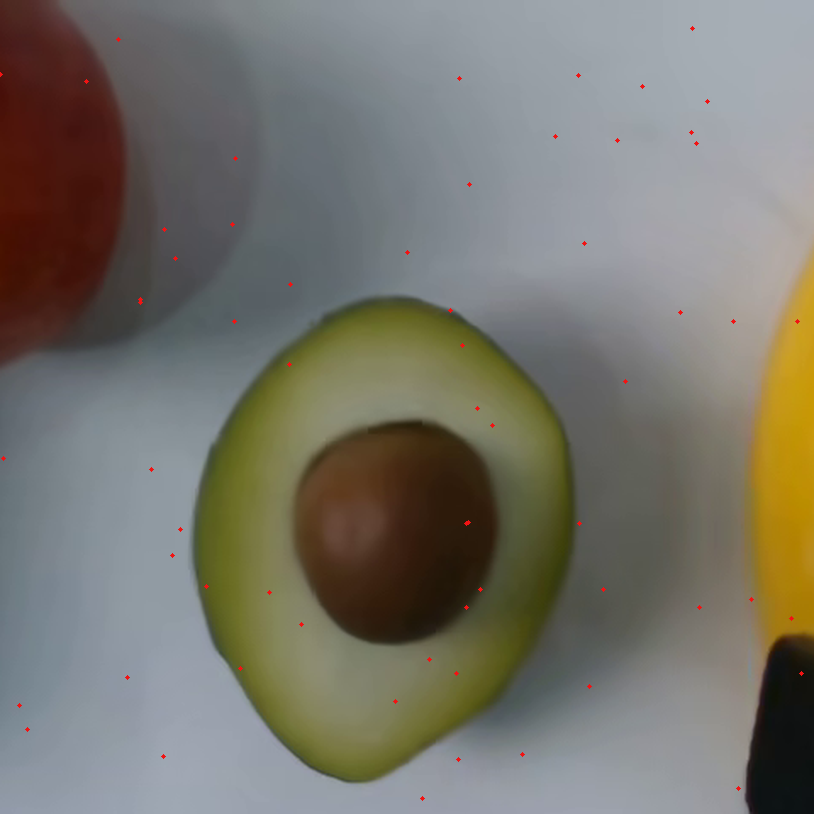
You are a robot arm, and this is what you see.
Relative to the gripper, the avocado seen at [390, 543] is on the right.
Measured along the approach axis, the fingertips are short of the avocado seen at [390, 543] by 1.7 inches.
